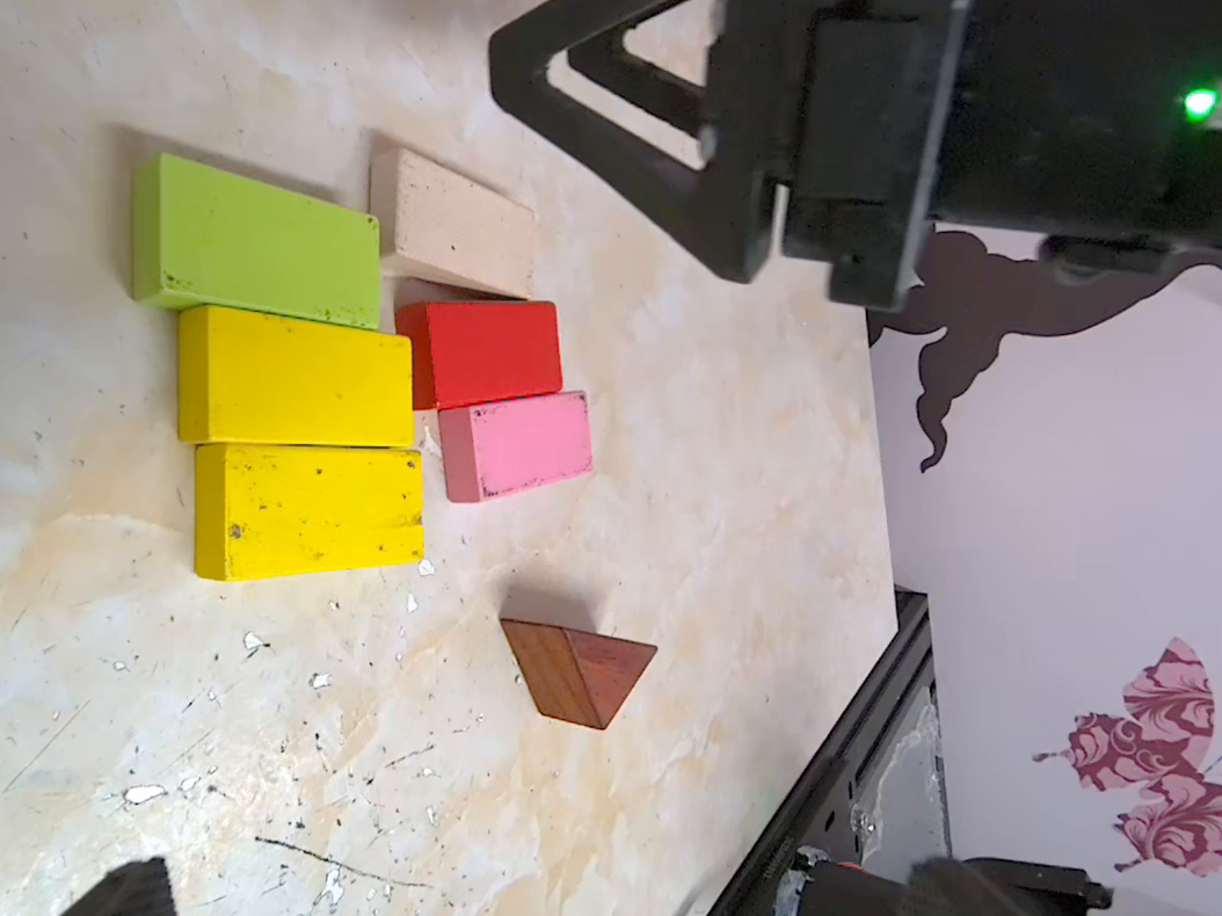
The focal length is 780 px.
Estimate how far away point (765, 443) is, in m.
0.434
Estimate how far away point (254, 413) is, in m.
0.184
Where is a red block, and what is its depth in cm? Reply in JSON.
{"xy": [485, 349], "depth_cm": 24.4}
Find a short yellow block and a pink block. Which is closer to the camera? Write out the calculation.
Short yellow block: at (276, 378), depth ≈ 18.9 cm
Pink block: at (515, 446), depth ≈ 25.4 cm
Compare the depths: 18.9 < 25.4
Closer: short yellow block
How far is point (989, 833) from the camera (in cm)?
67.8
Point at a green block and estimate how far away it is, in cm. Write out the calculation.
Pixel: (237, 244)
Edge pixels: (134, 228), (378, 252)
Apparent size = √((378 - 134)² + (252 - 228)²) = 245 px
Physical size ≈ 6.0 cm
Depth = focal length × physical size / apparent size = 780 × 6.0 / 245 = 19.1 cm
